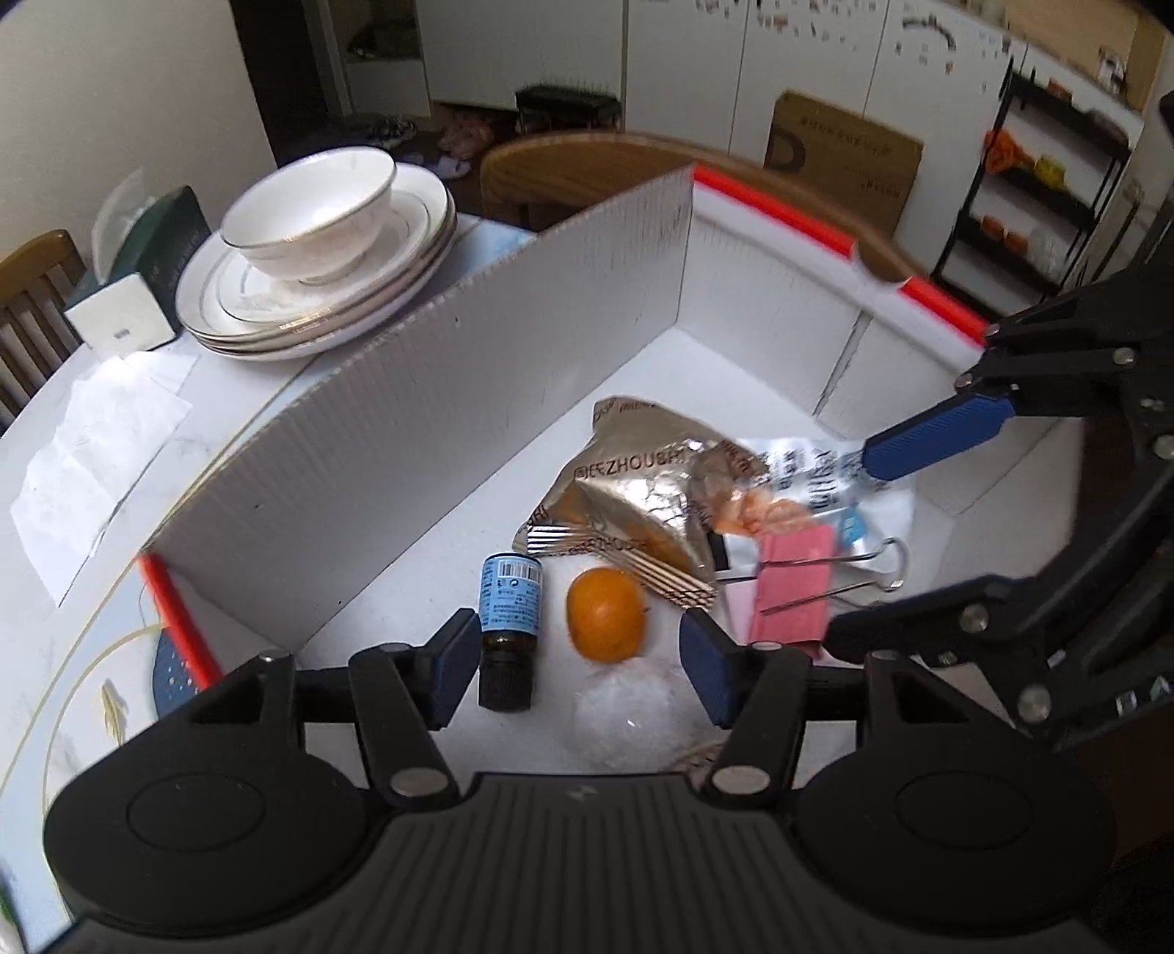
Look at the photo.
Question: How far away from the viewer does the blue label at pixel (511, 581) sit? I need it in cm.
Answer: The camera is 21.0cm from the blue label at pixel (511, 581).

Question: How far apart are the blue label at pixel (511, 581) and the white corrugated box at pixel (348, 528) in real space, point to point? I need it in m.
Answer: That's roughly 0.068m.

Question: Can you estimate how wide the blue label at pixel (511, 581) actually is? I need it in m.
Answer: Something like 0.024m.

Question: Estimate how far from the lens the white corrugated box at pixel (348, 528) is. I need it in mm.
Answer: Its depth is about 202mm.

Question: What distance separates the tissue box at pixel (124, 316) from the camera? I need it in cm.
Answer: About 29.4cm.

